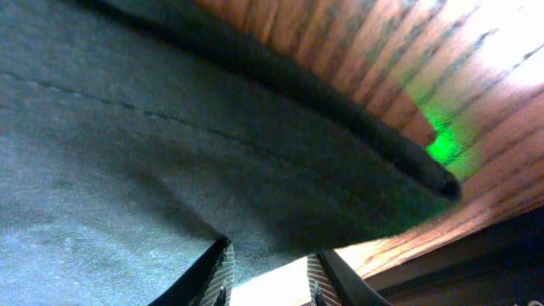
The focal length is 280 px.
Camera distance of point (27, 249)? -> approx. 4.0 inches
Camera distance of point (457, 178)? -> approx. 2.5 inches
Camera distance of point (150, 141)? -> approx. 2.3 inches
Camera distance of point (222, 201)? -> approx. 3.0 inches
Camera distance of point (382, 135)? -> approx. 2.1 inches
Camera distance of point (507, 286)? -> approx. 2.7 inches
